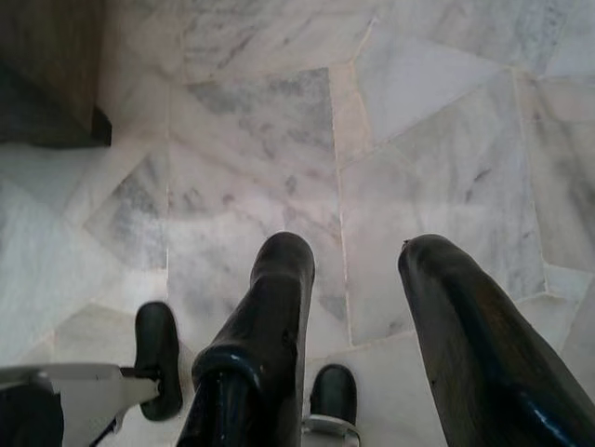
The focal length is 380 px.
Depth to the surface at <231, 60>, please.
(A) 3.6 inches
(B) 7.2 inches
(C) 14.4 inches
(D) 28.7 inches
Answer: D
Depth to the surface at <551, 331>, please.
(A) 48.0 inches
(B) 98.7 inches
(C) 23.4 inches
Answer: C
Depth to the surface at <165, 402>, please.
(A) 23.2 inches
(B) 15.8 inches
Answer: A
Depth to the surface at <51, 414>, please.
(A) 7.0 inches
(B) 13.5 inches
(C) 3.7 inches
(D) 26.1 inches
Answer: B
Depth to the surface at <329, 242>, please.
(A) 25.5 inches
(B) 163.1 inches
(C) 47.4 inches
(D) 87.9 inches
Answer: A
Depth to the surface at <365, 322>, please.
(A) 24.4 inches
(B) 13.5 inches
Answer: A
